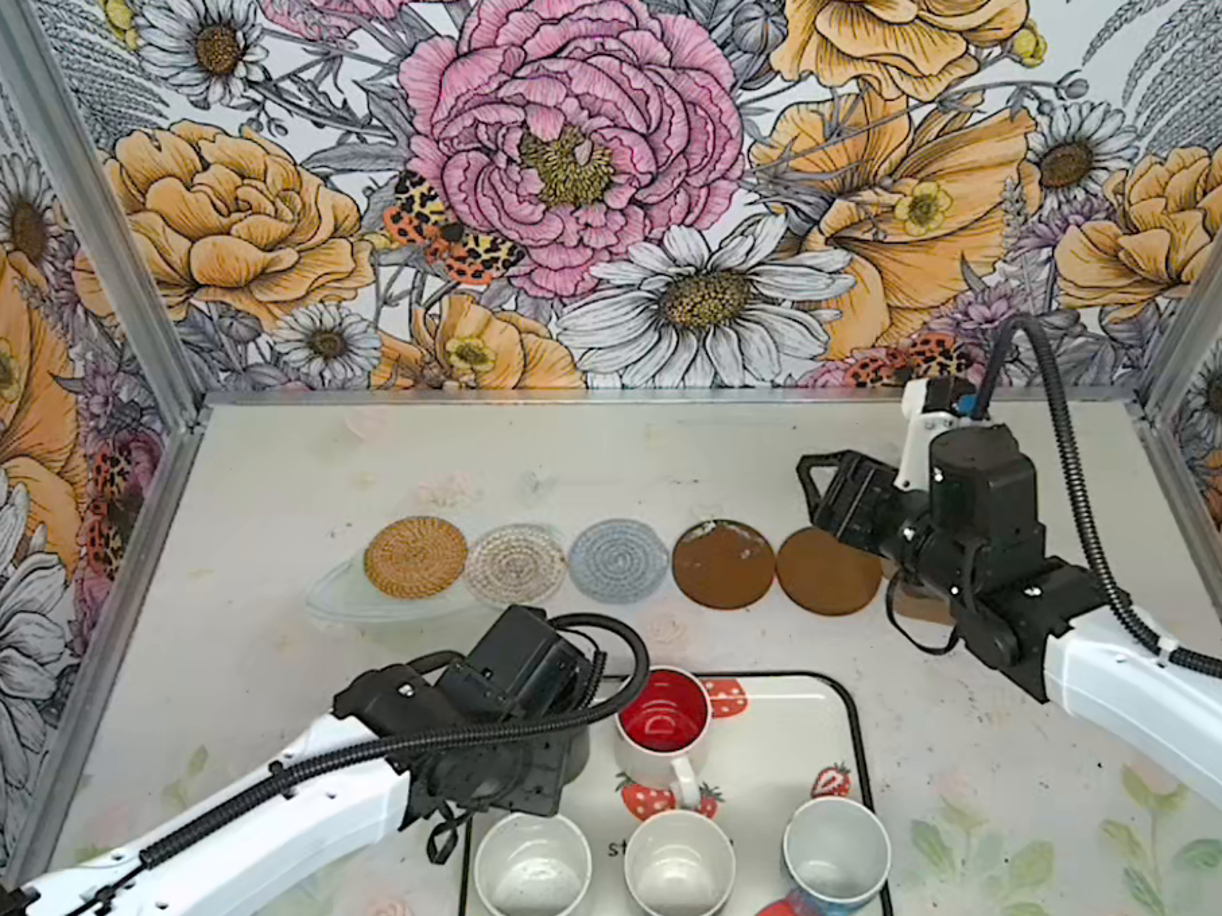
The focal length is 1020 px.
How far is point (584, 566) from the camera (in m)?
1.08
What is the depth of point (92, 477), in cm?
108.4
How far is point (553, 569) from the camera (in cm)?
107.3
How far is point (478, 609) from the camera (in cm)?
104.9
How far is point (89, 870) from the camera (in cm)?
45.7
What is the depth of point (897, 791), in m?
0.93
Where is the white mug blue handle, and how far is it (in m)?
(822, 839), 0.801 m
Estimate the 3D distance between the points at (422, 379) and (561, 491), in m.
0.26
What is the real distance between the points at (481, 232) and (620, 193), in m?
0.16
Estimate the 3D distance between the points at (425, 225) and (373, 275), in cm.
9.9
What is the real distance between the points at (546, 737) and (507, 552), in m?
0.37
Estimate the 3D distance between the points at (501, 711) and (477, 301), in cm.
66.4
